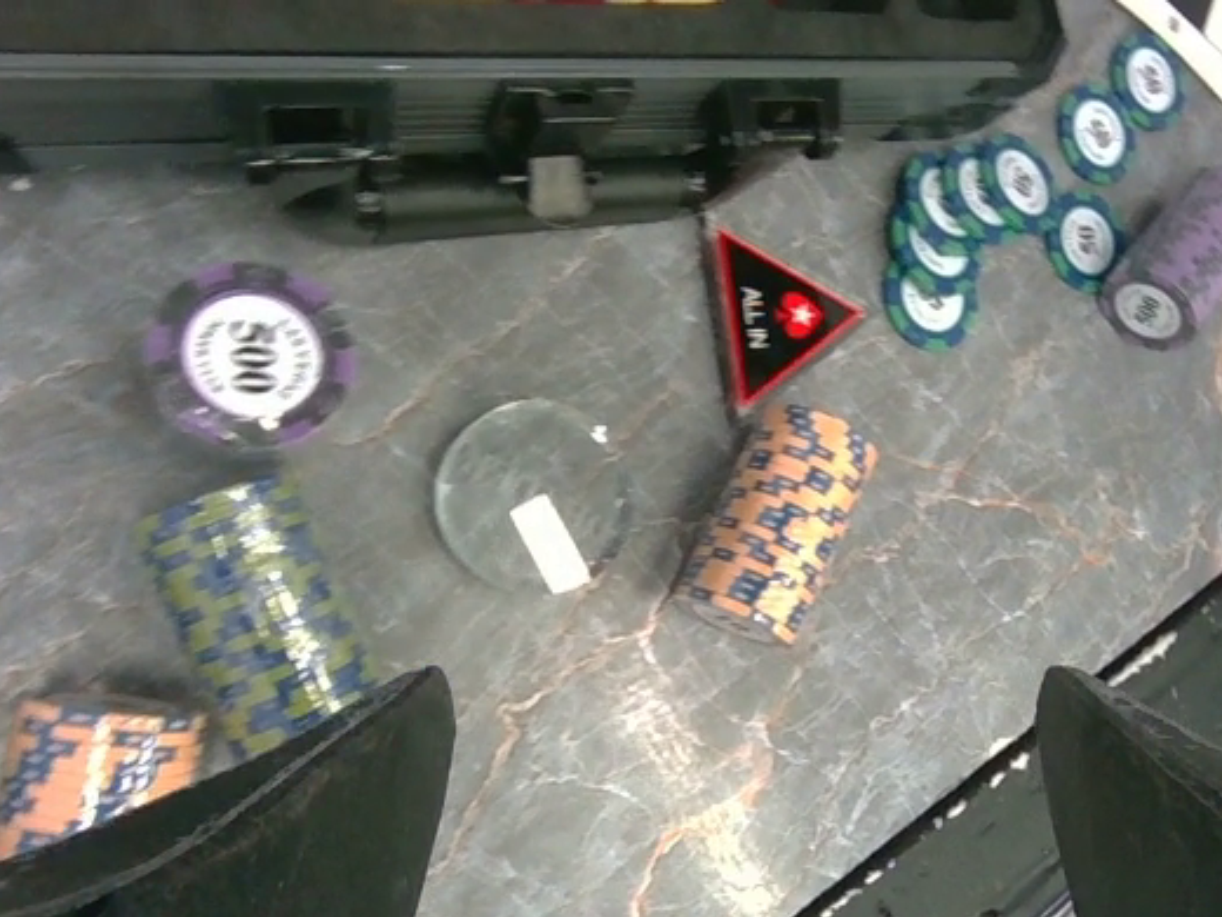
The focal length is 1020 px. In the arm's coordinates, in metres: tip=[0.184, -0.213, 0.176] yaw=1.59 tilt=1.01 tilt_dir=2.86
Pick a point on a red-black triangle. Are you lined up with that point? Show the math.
Red-black triangle: at (793, 318)
Where the gripper would land if lowered vertically: (502, 663)
Offset right in the image ≈ 0.091 m
Offset up in the image ≈ 0.113 m
Image right, in the arm's axes = (cos(yaw), sin(yaw)) = (cos(1.59), sin(1.59)) = (-0.019, 1.000)
Image up, in the arm's axes = (-sin(yaw), cos(yaw)) = (-1.000, -0.019)
Move = offset right × image right + offset up × image up = 0.091 × (-0.019, 1.000) + 0.113 × (-1.000, -0.019) = (-0.115, 0.089) m
Target = tip + move = (0.184, -0.213) + (-0.115, 0.089) = (0.069, -0.124) m
Length of the move = √((-0.115)² + 0.089²) = 0.145 m
Lined up (within 0.02 m)? 0.145 ≥ 0.02, so no
